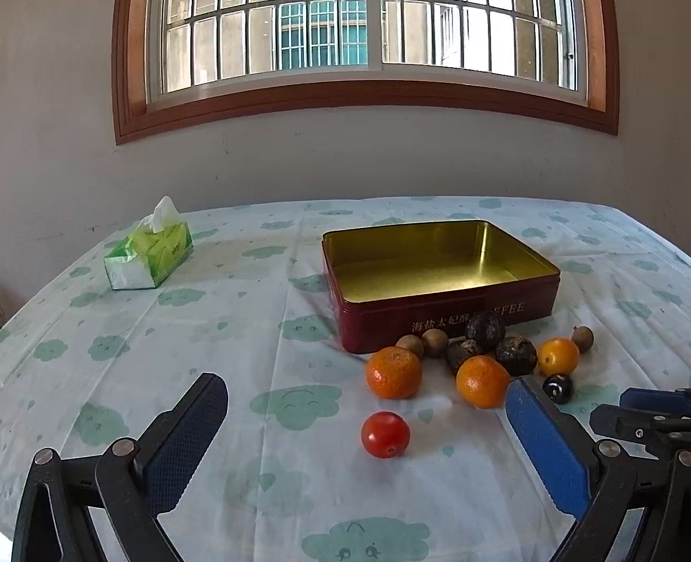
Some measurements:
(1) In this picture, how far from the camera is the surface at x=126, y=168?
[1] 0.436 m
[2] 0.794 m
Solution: [2]
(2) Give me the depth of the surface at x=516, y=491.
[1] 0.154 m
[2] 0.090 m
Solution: [1]
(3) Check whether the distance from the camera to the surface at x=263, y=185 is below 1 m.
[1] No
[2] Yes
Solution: [2]
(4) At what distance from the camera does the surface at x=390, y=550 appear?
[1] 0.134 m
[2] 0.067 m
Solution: [1]
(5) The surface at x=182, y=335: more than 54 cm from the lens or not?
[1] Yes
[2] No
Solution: [2]
